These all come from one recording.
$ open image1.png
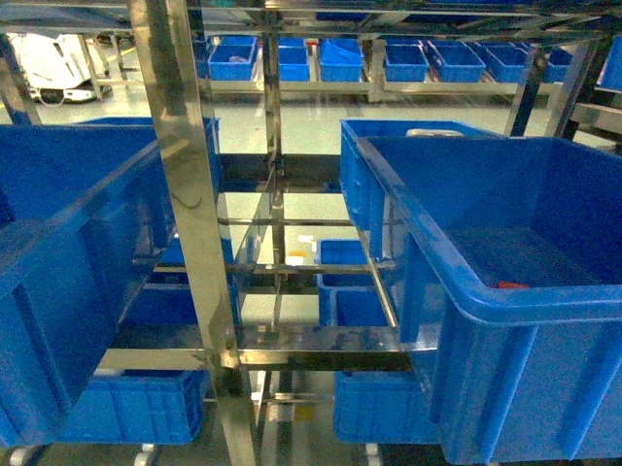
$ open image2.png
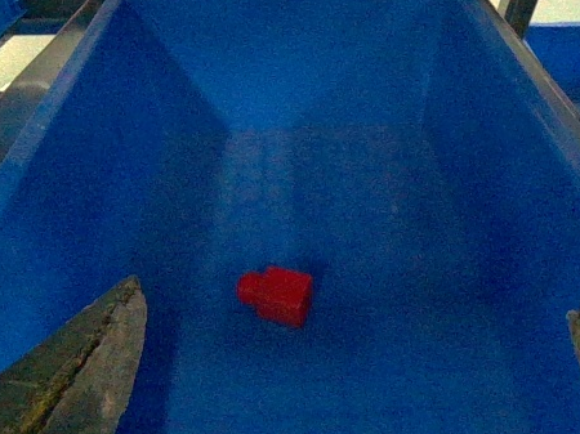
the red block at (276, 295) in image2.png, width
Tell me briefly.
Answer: My estimate is 5.9 centimetres.
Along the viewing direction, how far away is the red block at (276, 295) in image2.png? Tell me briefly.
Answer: I'd estimate 40.2 centimetres.
